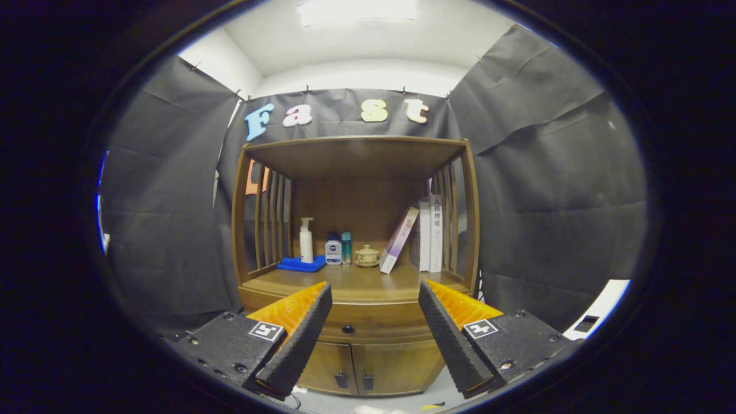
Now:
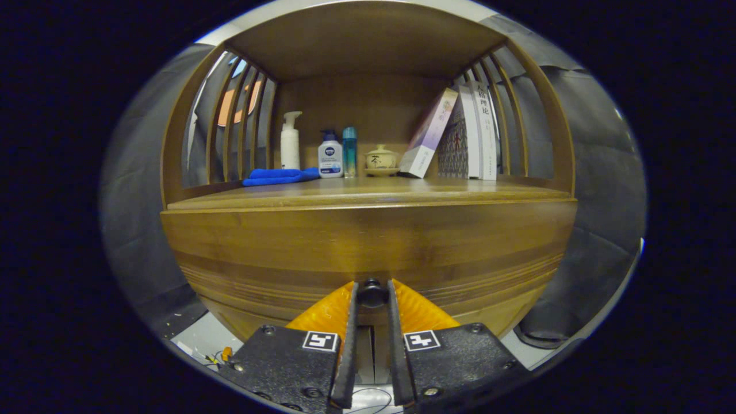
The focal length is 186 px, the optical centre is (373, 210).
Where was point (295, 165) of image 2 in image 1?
[310, 257]
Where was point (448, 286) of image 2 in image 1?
[381, 333]
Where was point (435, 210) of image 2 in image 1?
[371, 307]
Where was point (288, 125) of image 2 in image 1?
[304, 228]
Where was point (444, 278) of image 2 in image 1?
[378, 329]
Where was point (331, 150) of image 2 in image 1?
[334, 247]
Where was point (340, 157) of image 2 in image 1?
[340, 252]
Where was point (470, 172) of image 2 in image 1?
[421, 269]
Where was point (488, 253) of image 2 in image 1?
[399, 322]
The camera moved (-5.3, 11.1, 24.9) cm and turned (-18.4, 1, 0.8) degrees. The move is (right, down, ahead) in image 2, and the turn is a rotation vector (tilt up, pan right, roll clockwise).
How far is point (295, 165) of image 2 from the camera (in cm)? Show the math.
In image 1: (310, 257)
Lens distortion: too large to triangulate
Depth by eye: about 39.9 cm
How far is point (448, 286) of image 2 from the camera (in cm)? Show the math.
In image 1: (381, 333)
Lens distortion: too large to triangulate
Depth by eye: about 14.4 cm
